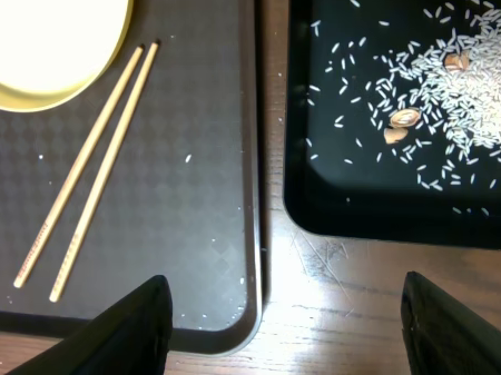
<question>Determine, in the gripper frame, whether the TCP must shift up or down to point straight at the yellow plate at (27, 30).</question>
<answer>In the end effector's frame, the vertical direction toward the yellow plate at (27, 30) is up.</answer>
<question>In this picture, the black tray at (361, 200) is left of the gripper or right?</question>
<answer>Hmm, right.</answer>
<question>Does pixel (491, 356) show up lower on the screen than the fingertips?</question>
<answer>Yes.</answer>
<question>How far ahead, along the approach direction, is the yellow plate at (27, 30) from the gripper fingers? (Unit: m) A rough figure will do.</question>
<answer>Around 0.22 meters to go.</answer>
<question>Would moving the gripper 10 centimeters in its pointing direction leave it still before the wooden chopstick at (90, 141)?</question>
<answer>yes</answer>
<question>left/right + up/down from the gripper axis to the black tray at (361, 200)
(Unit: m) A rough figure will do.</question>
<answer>In the gripper frame, pointing the fingers straight at the black tray at (361, 200) calls for a shift of 0.06 meters right and 0.05 meters down.</answer>
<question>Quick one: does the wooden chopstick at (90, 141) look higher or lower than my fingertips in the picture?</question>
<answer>In the picture, the wooden chopstick at (90, 141) appears higher than the fingertips.</answer>
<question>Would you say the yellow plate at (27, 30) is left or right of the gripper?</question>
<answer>Left!</answer>
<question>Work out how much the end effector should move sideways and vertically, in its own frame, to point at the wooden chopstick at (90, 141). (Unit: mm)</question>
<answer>Move the gripper 150 millimeters left and 24 millimeters down.</answer>
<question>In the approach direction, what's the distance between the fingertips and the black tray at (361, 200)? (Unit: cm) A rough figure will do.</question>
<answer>The black tray at (361, 200) is 16 centimeters ahead.</answer>
